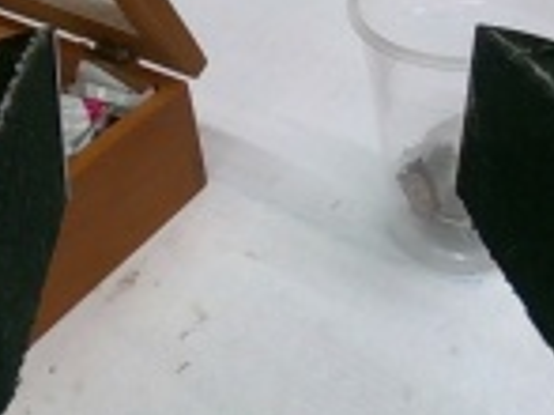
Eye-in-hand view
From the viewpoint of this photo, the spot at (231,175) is 0.337 meters away.
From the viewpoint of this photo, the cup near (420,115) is 0.241 meters away.
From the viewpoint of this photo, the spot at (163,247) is 0.310 meters away.
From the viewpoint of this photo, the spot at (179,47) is 0.286 meters away.
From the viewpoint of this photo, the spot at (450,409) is 0.252 meters away.
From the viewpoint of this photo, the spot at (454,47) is 0.273 meters away.
